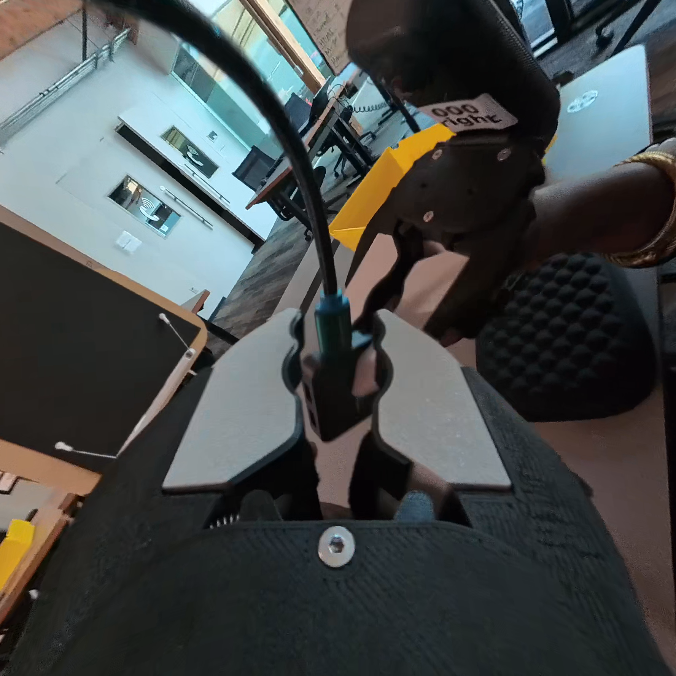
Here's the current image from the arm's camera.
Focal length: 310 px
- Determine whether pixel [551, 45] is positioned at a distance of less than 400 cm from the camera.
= Yep.
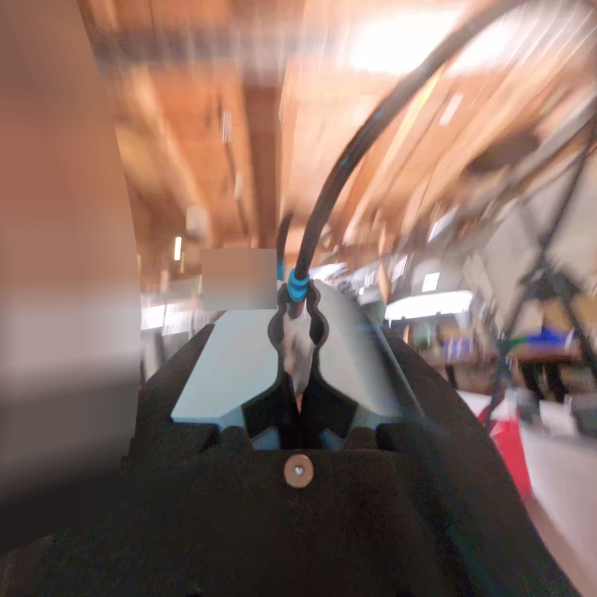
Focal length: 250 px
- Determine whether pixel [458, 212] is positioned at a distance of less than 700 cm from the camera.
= Yep.
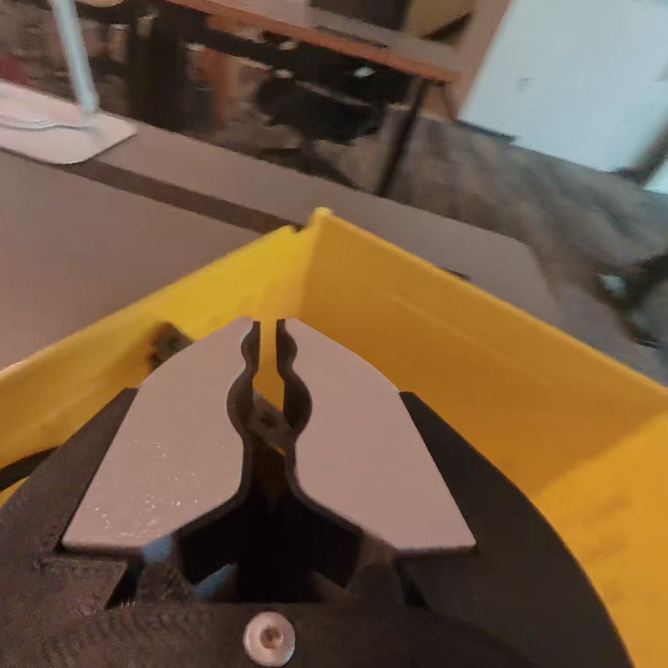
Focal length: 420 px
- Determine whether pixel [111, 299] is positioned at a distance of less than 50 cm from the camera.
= Yep.
